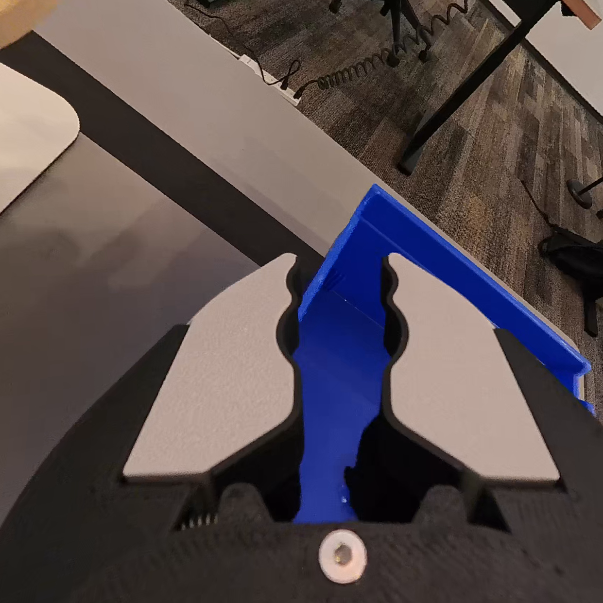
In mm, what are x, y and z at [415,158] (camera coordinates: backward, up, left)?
(-1731, 669, -536)

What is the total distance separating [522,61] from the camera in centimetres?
318.2

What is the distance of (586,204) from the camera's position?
2.481m

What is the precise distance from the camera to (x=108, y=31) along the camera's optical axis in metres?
0.335

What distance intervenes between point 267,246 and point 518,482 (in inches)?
10.84

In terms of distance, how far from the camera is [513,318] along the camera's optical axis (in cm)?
27.0

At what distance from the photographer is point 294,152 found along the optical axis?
375 mm

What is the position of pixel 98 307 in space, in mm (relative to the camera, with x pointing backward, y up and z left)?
(-248, -2, 118)

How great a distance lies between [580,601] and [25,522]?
0.074 metres

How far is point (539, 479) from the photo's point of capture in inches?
2.36

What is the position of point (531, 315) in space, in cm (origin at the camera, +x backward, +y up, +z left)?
(-26.6, -0.9, -16.8)

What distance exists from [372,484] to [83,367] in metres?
0.193

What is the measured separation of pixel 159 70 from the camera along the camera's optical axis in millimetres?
342

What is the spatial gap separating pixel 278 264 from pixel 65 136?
241 mm

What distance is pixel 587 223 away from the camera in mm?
2433

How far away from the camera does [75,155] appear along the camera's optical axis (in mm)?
280
